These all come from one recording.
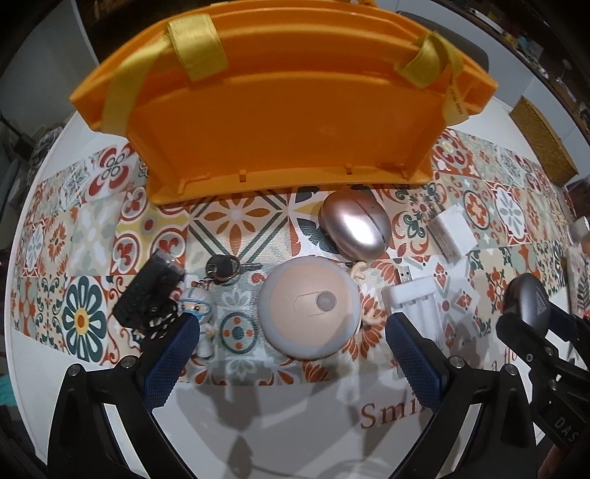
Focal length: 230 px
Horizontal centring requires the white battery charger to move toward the left.
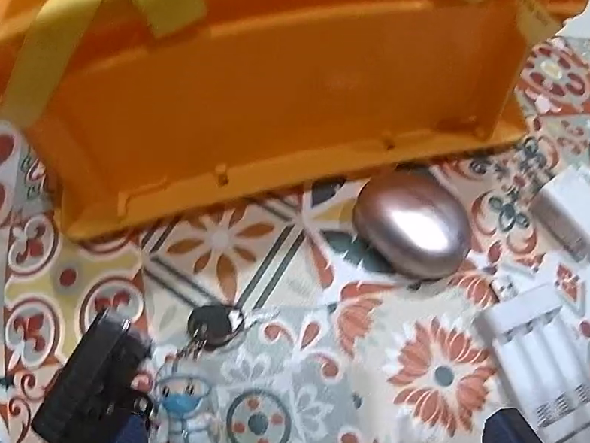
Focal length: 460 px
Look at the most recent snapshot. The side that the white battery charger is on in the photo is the right.
